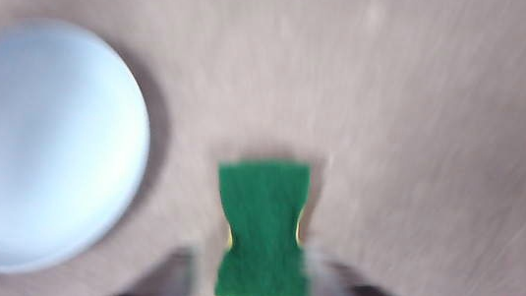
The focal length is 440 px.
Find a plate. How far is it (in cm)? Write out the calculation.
Position in the image: (29, 143)
Edges: (40, 23), (40, 268)
Size in the image = 268 − 23 = 245 px
Actual size ≈ 20.8 cm
Depth = focal length × actual size / size in the image = 440 × 20.8 / 245 = 37.4 cm
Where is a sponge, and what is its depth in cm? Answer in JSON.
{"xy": [263, 231], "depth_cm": 30.9}
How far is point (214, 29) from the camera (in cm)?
39.7
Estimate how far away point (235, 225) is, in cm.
31.8
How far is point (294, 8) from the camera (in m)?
0.395
